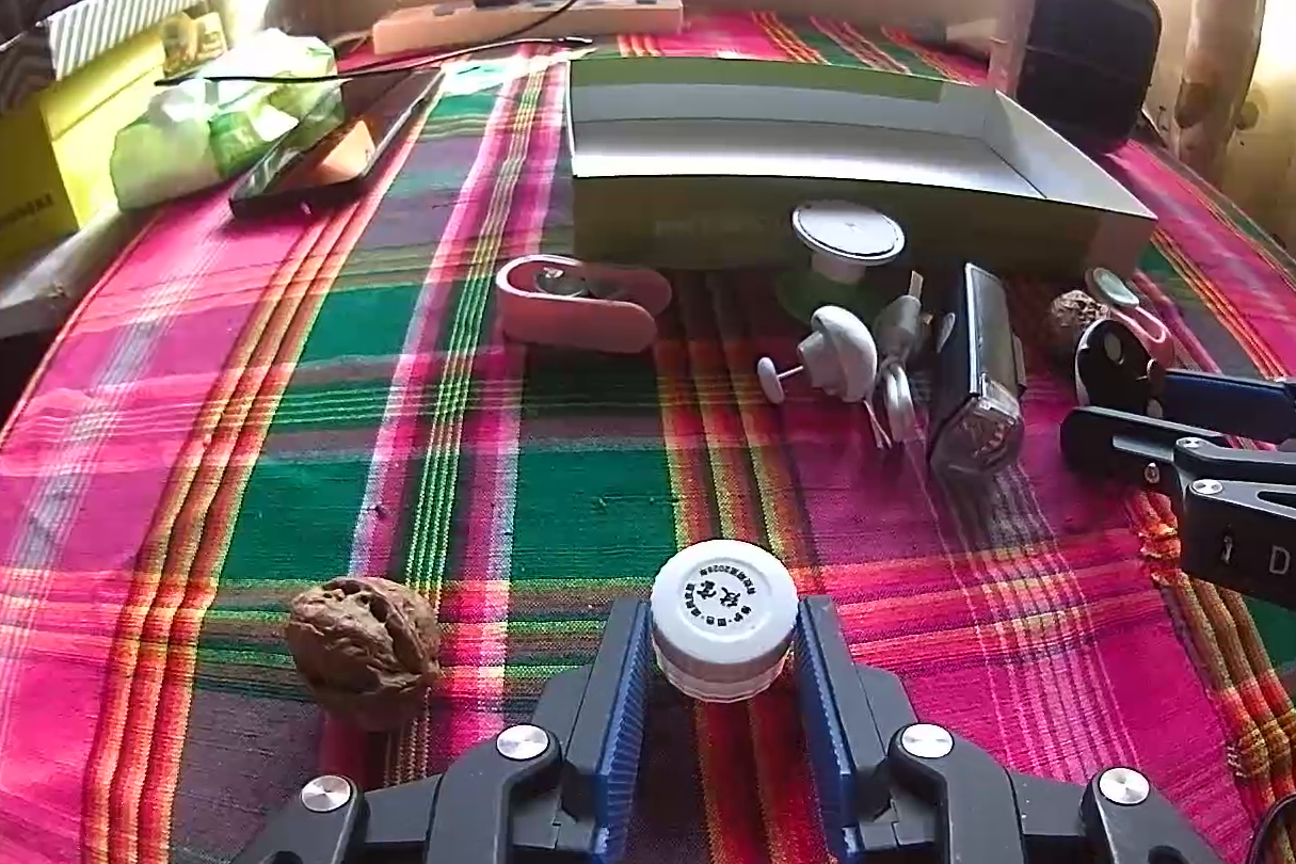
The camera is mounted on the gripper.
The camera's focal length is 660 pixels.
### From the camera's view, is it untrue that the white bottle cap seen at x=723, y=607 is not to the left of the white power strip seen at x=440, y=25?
No

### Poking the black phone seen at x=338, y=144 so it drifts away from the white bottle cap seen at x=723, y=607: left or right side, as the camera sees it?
Right

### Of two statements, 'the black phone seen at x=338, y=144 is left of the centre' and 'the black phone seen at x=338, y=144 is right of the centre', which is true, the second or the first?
The first

